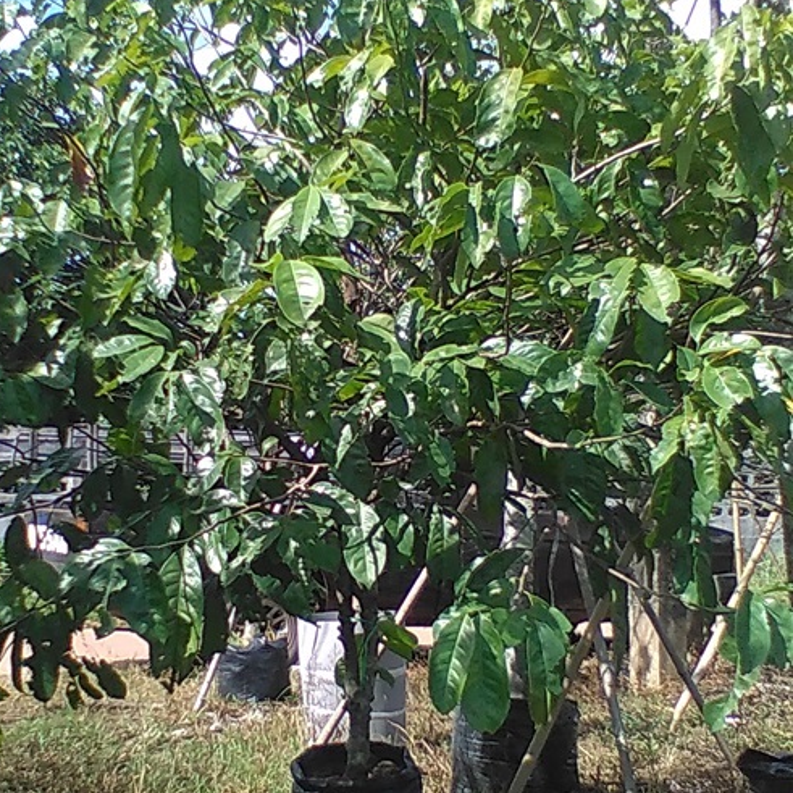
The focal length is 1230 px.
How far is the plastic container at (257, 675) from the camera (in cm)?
454.3
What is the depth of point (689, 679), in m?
2.62
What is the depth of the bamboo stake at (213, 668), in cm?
418.4
